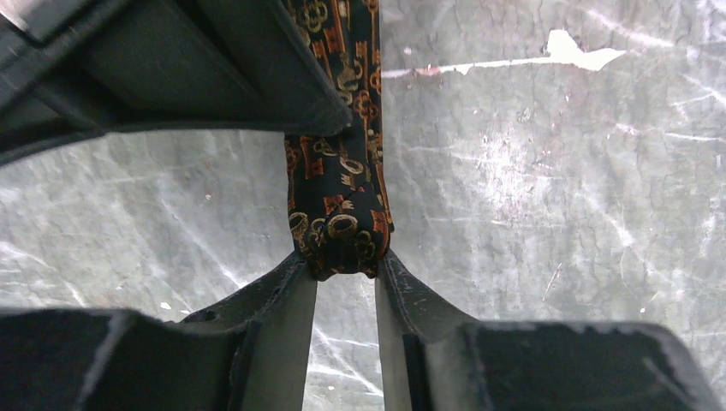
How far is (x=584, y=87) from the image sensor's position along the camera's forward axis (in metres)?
0.160

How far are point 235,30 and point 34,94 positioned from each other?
0.053 m

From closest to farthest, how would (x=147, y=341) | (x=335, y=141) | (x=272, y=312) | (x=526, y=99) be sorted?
(x=147, y=341) → (x=272, y=312) → (x=335, y=141) → (x=526, y=99)

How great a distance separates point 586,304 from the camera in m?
0.185

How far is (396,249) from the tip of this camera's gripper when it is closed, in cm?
3.7

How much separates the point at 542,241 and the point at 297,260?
12.3cm

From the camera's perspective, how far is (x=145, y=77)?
4.10 inches

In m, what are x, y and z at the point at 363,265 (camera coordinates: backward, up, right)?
(-0.129, -0.020, 0.001)

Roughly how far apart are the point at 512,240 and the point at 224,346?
0.160m

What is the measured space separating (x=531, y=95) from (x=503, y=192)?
0.044 meters

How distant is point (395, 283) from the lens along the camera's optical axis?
0.323ft

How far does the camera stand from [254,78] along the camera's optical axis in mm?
118

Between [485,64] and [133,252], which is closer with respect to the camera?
[485,64]

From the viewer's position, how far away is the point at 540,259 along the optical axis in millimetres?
179

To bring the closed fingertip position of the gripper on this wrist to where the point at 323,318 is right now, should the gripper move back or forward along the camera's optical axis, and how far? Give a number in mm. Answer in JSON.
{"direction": "forward", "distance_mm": 38}

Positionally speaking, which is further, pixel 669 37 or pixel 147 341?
pixel 669 37

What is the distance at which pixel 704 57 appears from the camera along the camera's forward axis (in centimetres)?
15.7

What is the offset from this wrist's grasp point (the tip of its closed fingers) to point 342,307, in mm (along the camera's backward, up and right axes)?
(-36, -33, -4)

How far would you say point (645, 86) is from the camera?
0.160 m

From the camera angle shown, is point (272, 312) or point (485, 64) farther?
point (485, 64)

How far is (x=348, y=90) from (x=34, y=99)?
0.318 feet

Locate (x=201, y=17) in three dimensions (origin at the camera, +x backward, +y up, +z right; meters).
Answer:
(-0.100, 0.052, -0.044)

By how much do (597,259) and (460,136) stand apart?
0.304 ft

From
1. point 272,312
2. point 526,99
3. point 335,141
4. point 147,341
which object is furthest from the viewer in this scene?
point 526,99

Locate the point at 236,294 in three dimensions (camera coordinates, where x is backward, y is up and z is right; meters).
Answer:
(-0.091, -0.021, -0.031)

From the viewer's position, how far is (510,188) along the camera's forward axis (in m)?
0.171

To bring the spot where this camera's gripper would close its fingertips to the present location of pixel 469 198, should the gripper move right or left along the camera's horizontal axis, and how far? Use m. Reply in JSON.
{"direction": "right", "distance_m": 0.056}
